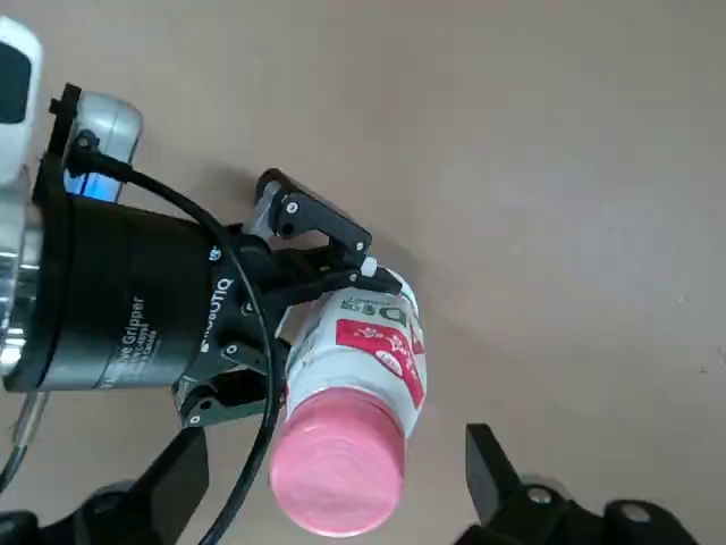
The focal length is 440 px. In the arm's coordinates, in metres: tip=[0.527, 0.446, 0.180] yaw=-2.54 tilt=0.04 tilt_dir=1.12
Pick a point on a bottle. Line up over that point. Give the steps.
Bottle: at (360, 346)
Going straight down, the gripper lands at: (340, 428)
Gap right in the picture ≈ 0.007 m
Gap up in the picture ≈ 0.026 m
Picture right, in the arm's axes = (cos(yaw), sin(yaw)) = (cos(-2.54), sin(-2.54)) = (-0.824, -0.566)
Picture up, in the arm's axes = (-sin(yaw), cos(yaw)) = (0.566, -0.824)
Move = gap right × picture right + gap up × picture up = 0.007 × (-0.824, -0.566) + 0.026 × (0.566, -0.824) = (0.009, -0.025) m
New position = tip + move = (0.527, 0.446) + (0.009, -0.025) = (0.536, 0.421) m
Distance to move = √(0.009² + (-0.025)²) = 0.027 m
Lined up before the move (within 0.02 m)? 0.027 ≥ 0.02, so no
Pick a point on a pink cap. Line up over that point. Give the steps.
Pink cap: at (339, 466)
Going straight down, the gripper lands at: (340, 428)
Gap right in the picture ≈ 0.002 m
Gap up in the picture ≈ 0.003 m
Picture right, in the arm's axes = (cos(yaw), sin(yaw)) = (cos(-2.54), sin(-2.54)) = (-0.824, -0.566)
Picture up, in the arm's axes = (-sin(yaw), cos(yaw)) = (0.566, -0.824)
Move = gap right × picture right + gap up × picture up = 0.002 × (-0.824, -0.566) + 0.003 × (0.566, -0.824) = (0.000, -0.004) m
New position = tip + move = (0.527, 0.446) + (0.000, -0.004) = (0.527, 0.442) m
Distance to move = √(0.000² + (-0.004)²) = 0.004 m
Lined up before the move (within 0.02 m)? 0.004 < 0.02, so yes
